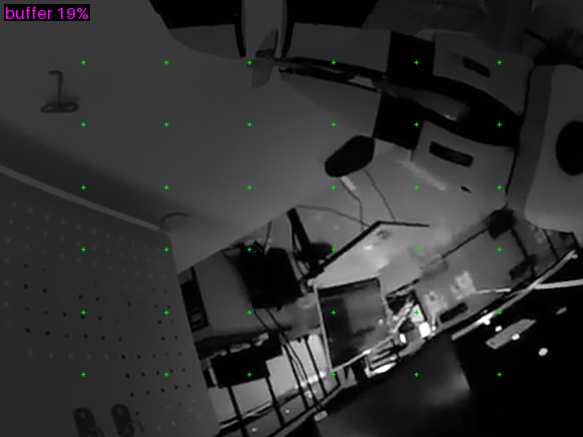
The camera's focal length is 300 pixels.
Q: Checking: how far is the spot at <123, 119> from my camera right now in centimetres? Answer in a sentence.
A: Along the camera's viewing axis, the spot at <123, 119> is 28.6 cm out.
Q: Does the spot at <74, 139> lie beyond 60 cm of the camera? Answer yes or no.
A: No.
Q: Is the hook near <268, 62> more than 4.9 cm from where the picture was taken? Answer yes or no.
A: Yes.
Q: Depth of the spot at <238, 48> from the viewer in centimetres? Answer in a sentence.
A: The estimated depth of the spot at <238, 48> from the camera is 9.1 cm.
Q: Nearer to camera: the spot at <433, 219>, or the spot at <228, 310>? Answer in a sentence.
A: Looking at the spot at <433, 219> and the spot at <228, 310>, the camera sits closer to the spot at <228, 310>.
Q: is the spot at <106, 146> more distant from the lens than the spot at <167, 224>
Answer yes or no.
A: No.
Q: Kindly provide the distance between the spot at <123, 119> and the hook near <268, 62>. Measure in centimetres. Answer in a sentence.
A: The distance of the spot at <123, 119> from the hook near <268, 62> is about 25.1 cm.
